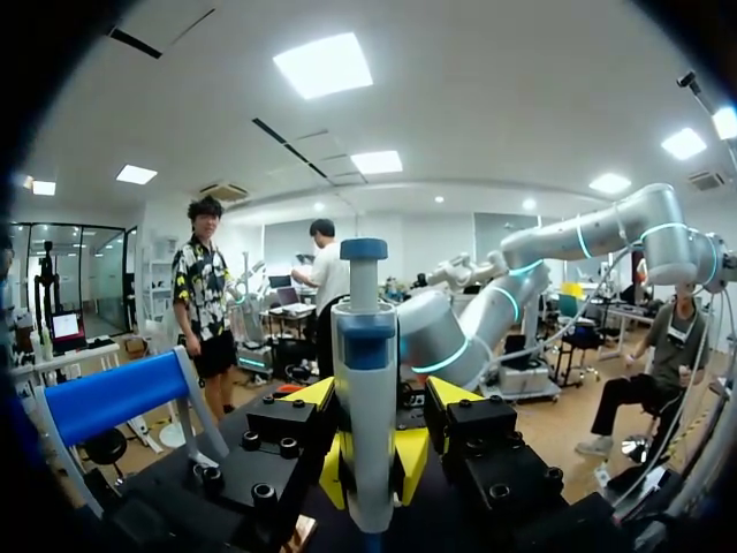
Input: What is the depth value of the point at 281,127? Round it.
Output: Around 6 ft.
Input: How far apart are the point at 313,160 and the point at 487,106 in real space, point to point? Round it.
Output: 7 ft or so.
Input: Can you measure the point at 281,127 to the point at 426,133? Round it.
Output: roughly 5 ft
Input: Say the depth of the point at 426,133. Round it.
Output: Close to 7 ft.
